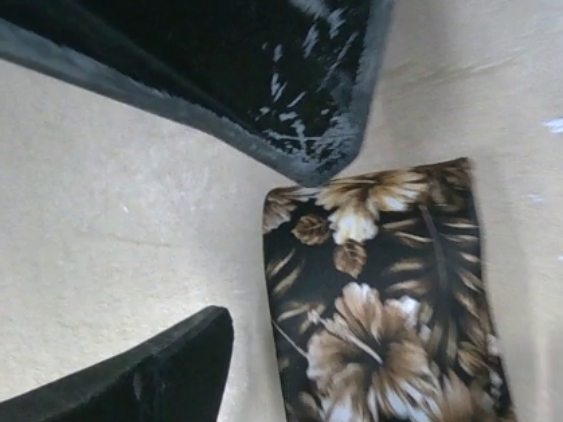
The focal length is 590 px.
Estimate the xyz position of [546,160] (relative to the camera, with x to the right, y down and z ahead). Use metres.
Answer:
(0.077, -0.015, 0.162)

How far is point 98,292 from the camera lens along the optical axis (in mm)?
186

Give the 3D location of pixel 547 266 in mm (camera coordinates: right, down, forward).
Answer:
(78, 16, 160)

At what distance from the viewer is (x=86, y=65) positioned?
2.77 inches

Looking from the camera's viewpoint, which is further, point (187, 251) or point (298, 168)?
point (187, 251)

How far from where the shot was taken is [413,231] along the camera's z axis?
4.91 inches

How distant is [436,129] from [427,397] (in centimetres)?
8.2

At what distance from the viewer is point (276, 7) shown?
0.077m

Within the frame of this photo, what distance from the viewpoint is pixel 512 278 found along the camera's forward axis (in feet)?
0.531

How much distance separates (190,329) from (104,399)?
36mm

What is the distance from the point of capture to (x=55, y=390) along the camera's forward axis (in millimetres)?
98

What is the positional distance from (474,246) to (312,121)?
0.162ft

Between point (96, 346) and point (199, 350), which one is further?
point (96, 346)

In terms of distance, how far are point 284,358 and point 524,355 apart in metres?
0.078

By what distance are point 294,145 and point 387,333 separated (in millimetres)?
48

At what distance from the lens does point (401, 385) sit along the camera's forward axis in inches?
4.70

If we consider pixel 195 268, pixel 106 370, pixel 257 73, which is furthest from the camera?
pixel 195 268

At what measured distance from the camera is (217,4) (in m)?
0.075

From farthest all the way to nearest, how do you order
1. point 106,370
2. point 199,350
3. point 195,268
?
point 195,268, point 199,350, point 106,370

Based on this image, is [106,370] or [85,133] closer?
[106,370]

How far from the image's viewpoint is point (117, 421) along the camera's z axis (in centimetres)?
9.6

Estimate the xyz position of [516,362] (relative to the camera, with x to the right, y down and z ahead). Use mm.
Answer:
(69, 44, 160)

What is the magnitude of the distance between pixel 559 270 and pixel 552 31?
71 mm
